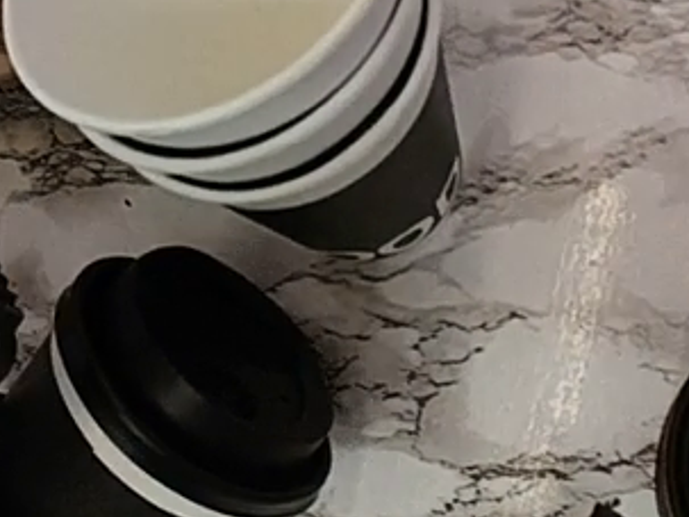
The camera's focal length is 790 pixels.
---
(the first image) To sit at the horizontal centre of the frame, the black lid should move right.
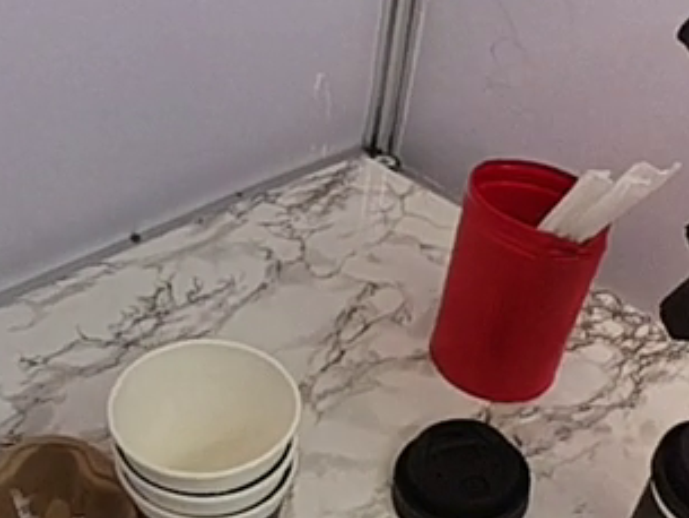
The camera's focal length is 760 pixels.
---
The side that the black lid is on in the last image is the right.
